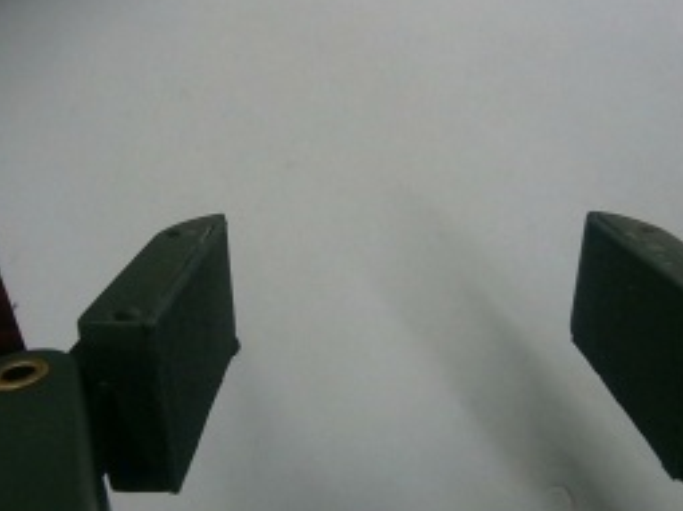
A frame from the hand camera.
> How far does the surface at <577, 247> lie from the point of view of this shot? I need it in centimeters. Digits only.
14.9
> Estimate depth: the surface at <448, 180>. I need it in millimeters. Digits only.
171
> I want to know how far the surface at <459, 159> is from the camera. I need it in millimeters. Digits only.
172
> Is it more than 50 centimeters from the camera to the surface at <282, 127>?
Nope.
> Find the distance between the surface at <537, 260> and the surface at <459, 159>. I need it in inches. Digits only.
1.6
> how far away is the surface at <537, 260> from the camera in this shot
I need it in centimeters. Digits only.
15.1
